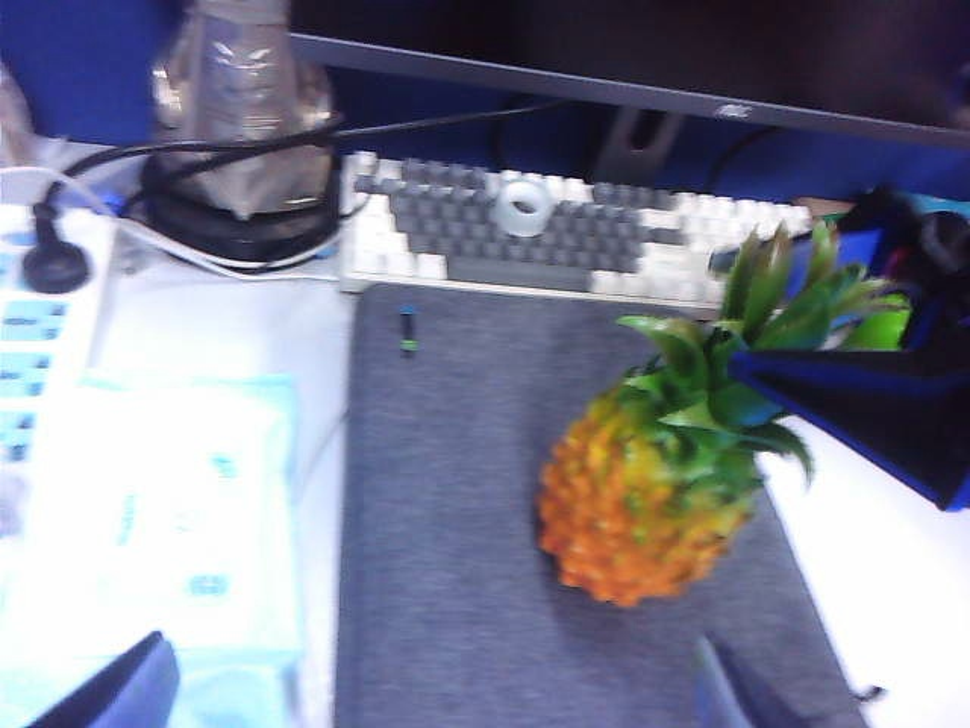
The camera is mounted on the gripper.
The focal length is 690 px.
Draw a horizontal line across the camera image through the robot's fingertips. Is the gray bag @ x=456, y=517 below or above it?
The gray bag @ x=456, y=517 appears above the robot's fingertips in the camera image.
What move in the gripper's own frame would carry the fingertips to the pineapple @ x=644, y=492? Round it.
It's 7 cm right, 12 cm down and 18 cm forward.
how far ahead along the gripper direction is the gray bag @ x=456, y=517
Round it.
The gray bag @ x=456, y=517: 23 cm.
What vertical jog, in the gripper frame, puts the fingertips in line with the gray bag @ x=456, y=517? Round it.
The TCP, moving up or down in the gripper frame to center on the gray bag @ x=456, y=517, needs to go 18 cm down.
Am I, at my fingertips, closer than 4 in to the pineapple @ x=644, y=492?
no
